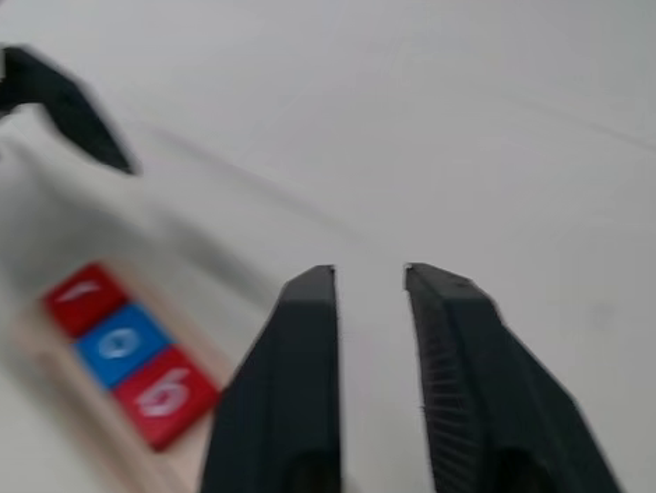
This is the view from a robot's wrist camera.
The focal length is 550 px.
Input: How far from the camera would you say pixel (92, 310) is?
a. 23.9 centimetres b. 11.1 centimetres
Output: a. 23.9 centimetres
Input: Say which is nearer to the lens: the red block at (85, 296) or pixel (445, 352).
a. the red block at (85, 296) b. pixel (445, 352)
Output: b. pixel (445, 352)
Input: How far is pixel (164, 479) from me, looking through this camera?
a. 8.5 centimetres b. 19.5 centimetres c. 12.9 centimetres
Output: b. 19.5 centimetres
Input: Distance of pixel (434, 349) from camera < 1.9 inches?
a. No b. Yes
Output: a. No
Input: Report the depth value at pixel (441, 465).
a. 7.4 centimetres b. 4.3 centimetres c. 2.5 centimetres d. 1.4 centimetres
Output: a. 7.4 centimetres
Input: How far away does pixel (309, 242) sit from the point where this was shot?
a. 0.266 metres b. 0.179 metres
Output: a. 0.266 metres
